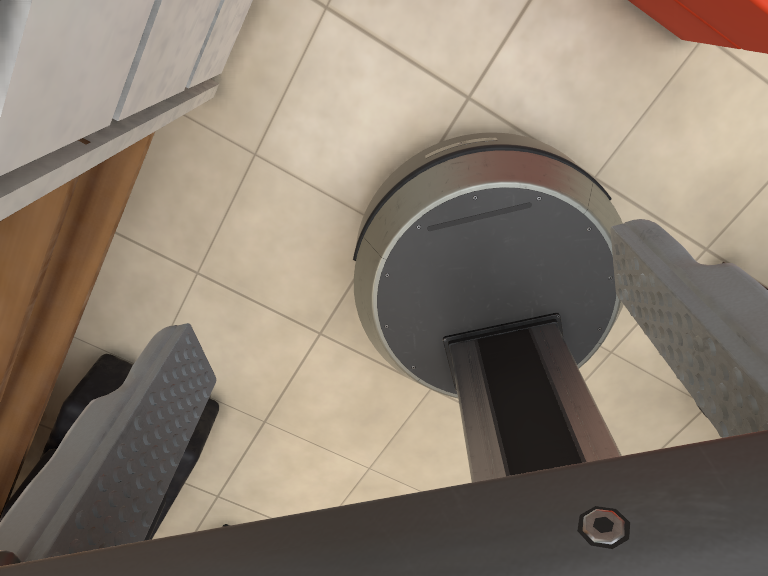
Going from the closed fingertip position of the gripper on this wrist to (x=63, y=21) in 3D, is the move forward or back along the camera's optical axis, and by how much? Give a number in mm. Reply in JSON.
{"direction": "forward", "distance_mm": 256}

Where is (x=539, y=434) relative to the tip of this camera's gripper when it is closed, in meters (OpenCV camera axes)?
(0.229, 0.214, 0.707)

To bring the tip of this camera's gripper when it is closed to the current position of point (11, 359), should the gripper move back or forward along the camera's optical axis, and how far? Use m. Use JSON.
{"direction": "forward", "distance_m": 0.654}

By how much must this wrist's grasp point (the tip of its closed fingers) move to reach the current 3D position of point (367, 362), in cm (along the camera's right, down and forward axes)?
(-4.6, 18.7, 132.8)

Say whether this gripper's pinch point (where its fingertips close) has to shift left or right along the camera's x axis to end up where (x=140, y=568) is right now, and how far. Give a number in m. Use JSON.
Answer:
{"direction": "left", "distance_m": 0.032}

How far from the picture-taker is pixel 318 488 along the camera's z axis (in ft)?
5.531

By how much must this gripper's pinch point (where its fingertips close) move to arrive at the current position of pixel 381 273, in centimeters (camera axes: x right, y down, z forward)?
(-0.9, -3.3, 92.9)

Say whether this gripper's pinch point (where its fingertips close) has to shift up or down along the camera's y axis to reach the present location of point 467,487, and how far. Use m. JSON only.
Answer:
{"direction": "down", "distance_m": 0.017}

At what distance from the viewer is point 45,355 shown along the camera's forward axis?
109.5cm

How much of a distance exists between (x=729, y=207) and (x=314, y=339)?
3.307 feet

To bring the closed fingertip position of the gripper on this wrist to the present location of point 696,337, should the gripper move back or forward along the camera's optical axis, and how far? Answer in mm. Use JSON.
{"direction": "back", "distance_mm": 51}

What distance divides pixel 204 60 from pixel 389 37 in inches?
16.88

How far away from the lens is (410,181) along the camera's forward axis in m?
1.064

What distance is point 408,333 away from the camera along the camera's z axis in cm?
114.1

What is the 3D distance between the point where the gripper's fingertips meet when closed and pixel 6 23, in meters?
0.368

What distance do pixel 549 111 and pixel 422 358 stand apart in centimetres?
57.3

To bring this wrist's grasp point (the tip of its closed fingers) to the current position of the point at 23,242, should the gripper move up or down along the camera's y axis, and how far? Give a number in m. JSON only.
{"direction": "up", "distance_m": 0.062}

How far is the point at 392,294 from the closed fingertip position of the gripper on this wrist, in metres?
0.949

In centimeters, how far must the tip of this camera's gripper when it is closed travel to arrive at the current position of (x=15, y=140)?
40.9

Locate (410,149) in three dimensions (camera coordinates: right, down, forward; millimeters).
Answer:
(57, -296, 1229)
